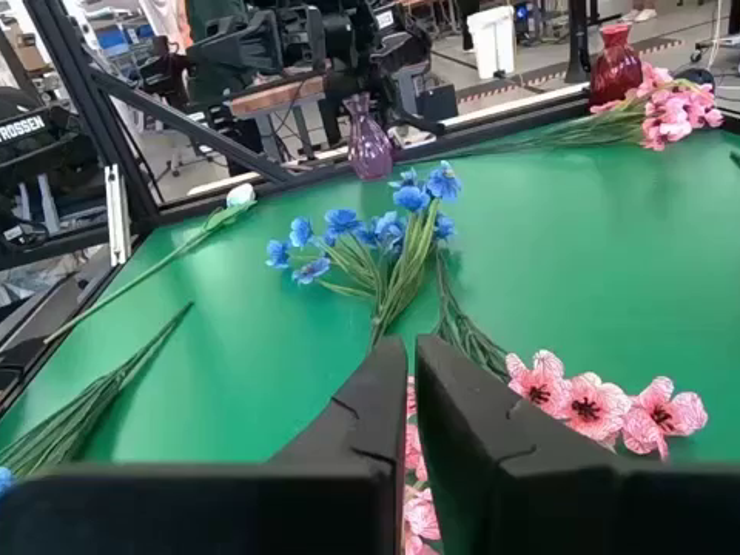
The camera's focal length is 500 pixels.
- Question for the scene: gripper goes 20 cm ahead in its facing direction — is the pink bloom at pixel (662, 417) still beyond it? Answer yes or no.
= No
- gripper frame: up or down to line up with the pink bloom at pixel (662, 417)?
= Down
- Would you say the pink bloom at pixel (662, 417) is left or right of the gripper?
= right
